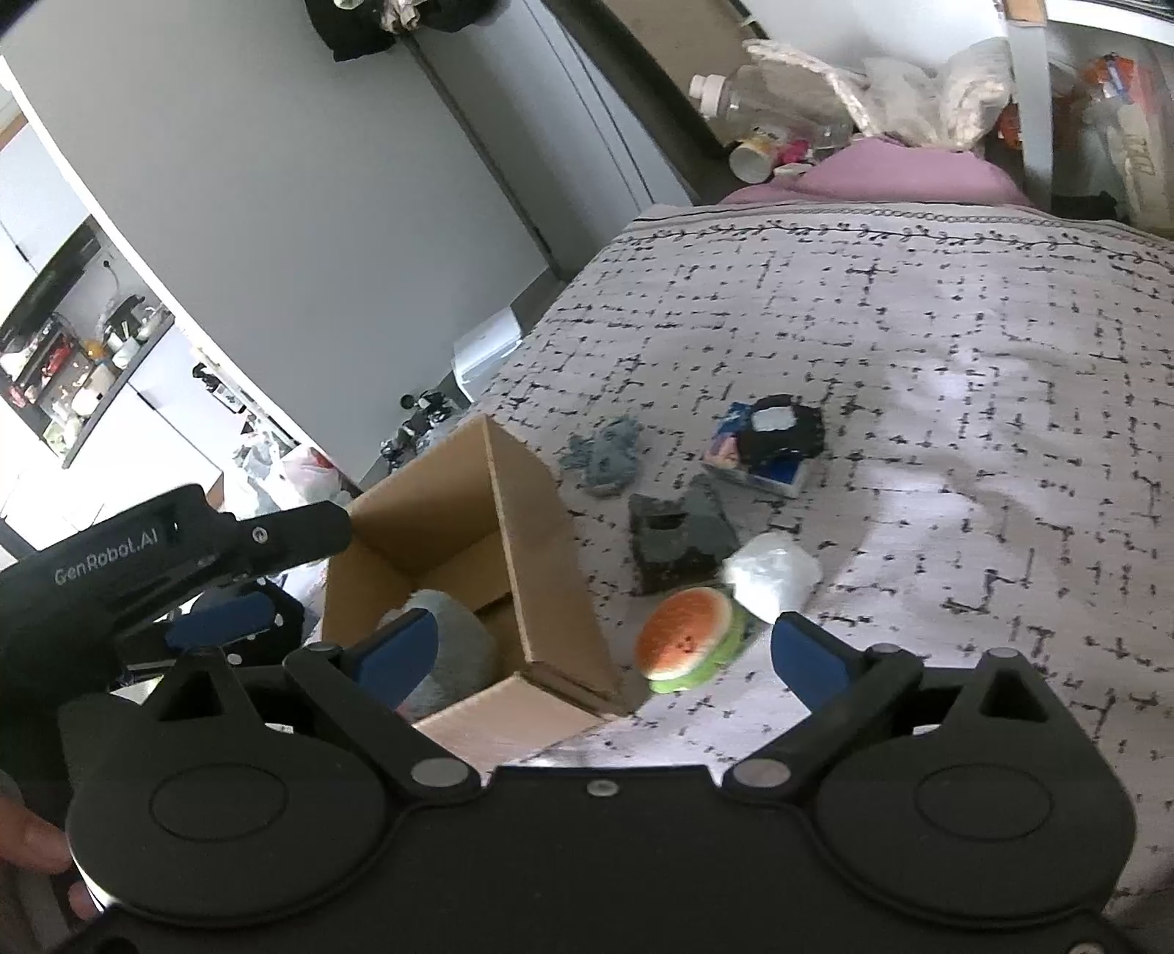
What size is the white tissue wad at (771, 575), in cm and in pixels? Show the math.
True size ≈ 4.3 cm
Edges: (743, 606), (800, 546)
Size in the image = √((800 - 743)² + (606 - 546)²) = 83 px
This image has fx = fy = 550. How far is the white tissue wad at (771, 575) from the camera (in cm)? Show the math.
Distance = focal length · true size / size in the image = 550 · 4.3 / 83 = 28.5 cm
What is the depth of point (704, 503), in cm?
32.7
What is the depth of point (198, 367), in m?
1.274
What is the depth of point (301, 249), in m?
1.121
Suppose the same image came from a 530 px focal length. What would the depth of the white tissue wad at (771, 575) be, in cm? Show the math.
Distance = focal length · true size / size in the image = 530 · 4.3 / 83 = 27.5 cm
